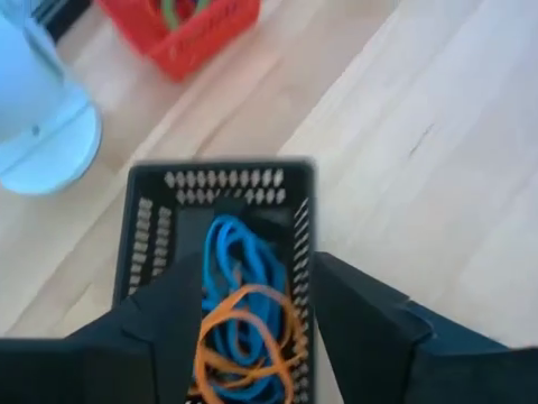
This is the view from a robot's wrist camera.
1. Does the direction the gripper faces take it within 2 cm of the black basket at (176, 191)? Reply YES or NO.
NO
2. 9 cm forward along the gripper axis — would that still leave it short of the black basket? Reply YES or NO.
YES
